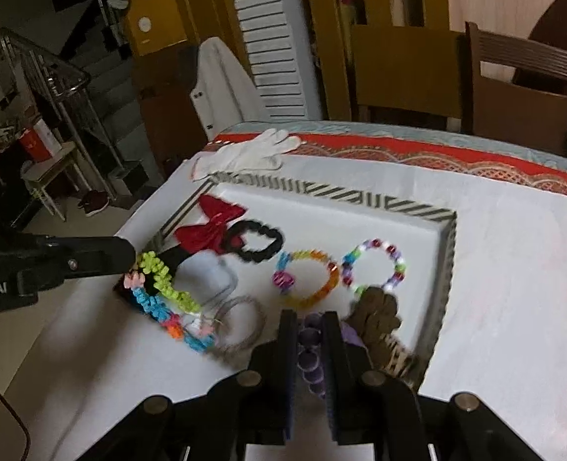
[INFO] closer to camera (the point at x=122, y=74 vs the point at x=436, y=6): point at x=436, y=6
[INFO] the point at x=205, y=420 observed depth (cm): 6.0
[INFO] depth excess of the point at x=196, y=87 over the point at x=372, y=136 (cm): 45.3
